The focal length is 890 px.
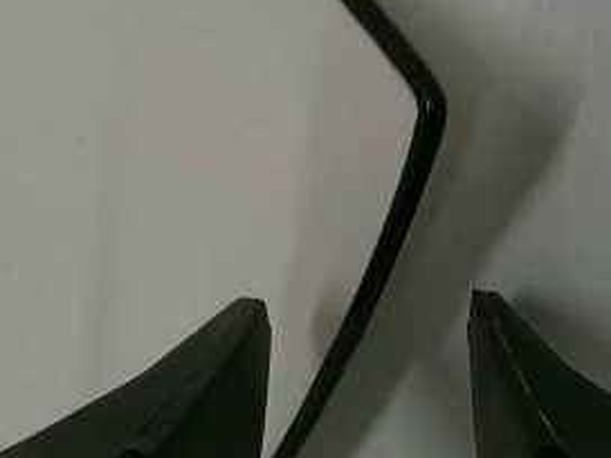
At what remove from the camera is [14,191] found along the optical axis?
10.85 inches

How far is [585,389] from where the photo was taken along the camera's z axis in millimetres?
96

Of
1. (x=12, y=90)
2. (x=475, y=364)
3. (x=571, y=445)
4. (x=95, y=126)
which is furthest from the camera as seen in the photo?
(x=12, y=90)

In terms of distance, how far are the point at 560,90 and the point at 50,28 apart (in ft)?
0.525

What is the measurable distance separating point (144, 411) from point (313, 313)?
9.2cm

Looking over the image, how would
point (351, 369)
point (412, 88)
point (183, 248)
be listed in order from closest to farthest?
point (412, 88), point (351, 369), point (183, 248)

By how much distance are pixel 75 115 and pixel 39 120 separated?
0.020m

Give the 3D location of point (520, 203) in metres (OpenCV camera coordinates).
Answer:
(0.036, -0.004, 0.146)

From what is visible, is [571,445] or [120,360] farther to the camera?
[120,360]

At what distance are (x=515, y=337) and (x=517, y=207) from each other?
0.121 feet

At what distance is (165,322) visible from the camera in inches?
8.86

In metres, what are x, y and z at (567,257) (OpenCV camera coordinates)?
(0.042, 0.005, 0.141)

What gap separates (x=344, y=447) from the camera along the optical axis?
18.5 cm

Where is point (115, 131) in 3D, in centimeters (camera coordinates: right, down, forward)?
(-4.8, -2.5, 23.0)

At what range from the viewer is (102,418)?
0.095 metres

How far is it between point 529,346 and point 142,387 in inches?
1.86

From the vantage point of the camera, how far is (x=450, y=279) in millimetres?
159

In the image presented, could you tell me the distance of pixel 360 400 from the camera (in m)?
0.180

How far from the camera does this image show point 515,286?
0.149 m

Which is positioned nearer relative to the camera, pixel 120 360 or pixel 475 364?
pixel 475 364

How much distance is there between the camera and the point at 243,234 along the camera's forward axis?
19.9 centimetres

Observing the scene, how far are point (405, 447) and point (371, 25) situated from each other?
8.1 centimetres

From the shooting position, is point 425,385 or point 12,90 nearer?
point 425,385
